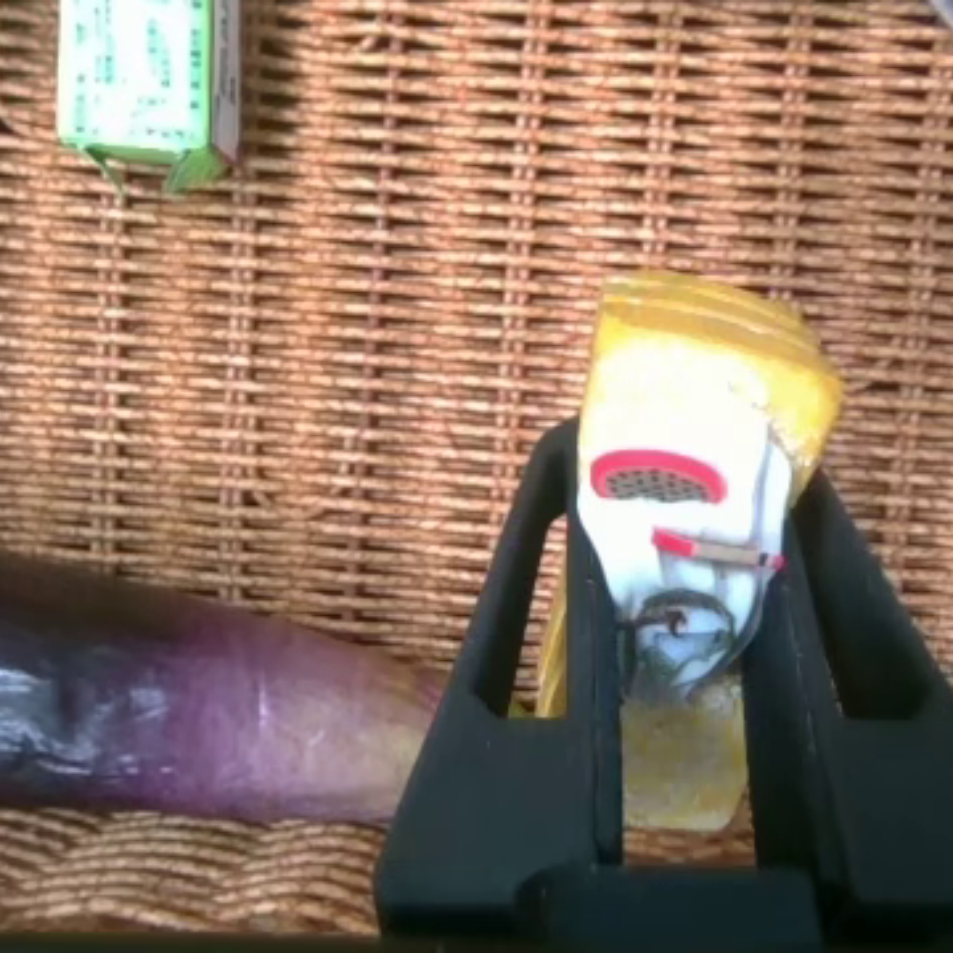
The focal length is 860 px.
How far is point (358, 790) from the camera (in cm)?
15.2
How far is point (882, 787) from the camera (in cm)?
7.0
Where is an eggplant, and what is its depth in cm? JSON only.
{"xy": [80, 702], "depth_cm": 14.6}
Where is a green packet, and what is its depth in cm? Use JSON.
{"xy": [149, 78], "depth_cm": 15.7}
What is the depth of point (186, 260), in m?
0.183
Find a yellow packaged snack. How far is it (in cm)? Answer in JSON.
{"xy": [692, 453], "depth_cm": 8.6}
